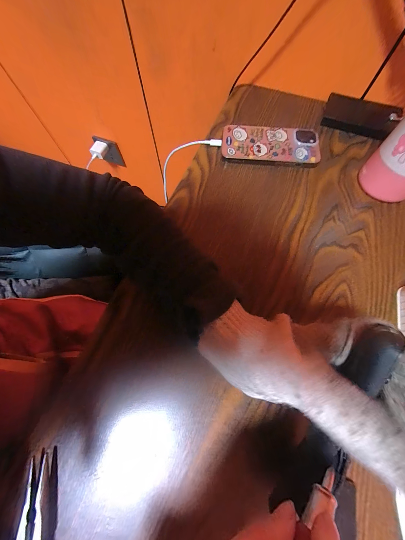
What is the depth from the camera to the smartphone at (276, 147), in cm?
30.1
